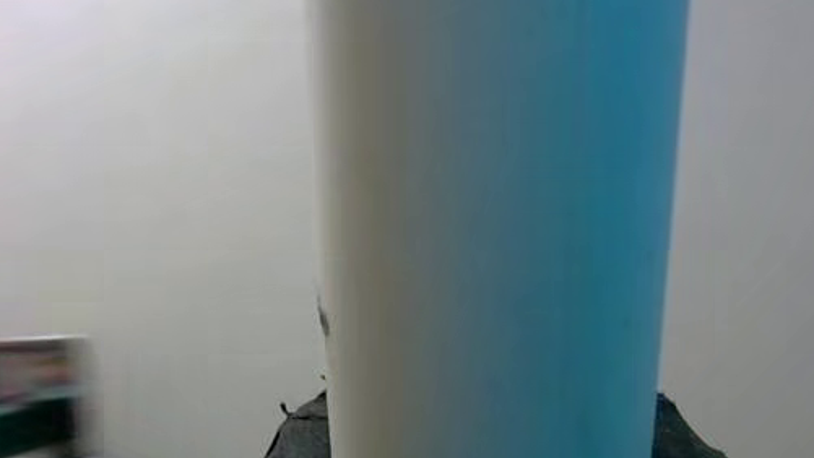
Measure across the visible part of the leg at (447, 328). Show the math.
True size ≈ 3.1 cm
Endpoints: (324, 328), (660, 328)
Size in pixels = 660 - 324 = 336 px
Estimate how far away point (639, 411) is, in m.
0.061
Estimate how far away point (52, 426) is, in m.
0.836
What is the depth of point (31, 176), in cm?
82.3
